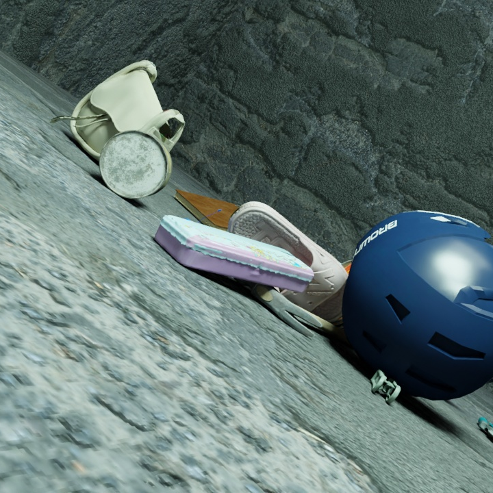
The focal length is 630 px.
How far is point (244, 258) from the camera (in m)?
0.725
